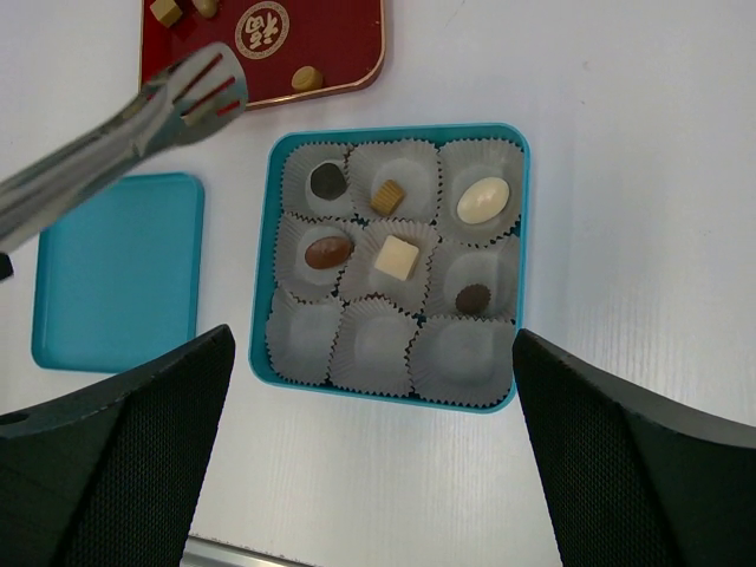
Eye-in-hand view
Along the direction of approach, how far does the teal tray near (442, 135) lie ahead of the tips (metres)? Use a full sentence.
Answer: The fingertips would come level with the teal tray near (442, 135) after a forward move of 0.204 m.
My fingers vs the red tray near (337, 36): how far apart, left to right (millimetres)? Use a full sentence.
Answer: Relative to the jaws, the side-to-side position of the red tray near (337, 36) is 35 mm to the left.
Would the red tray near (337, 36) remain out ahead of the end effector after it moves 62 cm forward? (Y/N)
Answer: N
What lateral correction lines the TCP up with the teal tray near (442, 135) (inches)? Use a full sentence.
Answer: The lateral offset of the teal tray near (442, 135) from the gripper fingertips is 1.8 in to the right.
